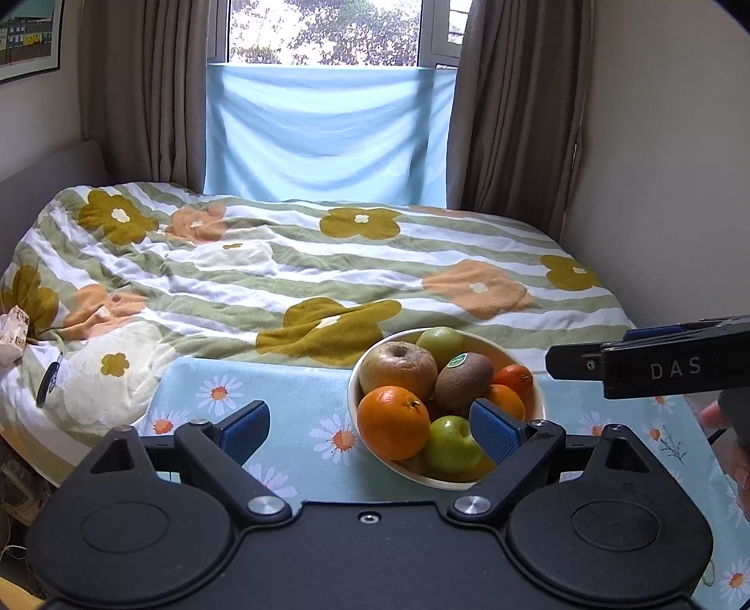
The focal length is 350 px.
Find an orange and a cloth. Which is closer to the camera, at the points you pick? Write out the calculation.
Orange: at (392, 418), depth ≈ 25.6 cm
Cloth: at (521, 77), depth ≈ 105.7 cm
Compare the depths: 25.6 < 105.7
Closer: orange
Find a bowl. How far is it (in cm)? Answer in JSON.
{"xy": [501, 359], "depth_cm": 37.9}
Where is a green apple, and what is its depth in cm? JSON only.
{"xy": [451, 450], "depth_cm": 26.4}
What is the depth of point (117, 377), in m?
0.56
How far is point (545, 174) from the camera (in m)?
1.30
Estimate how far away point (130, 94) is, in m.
0.99
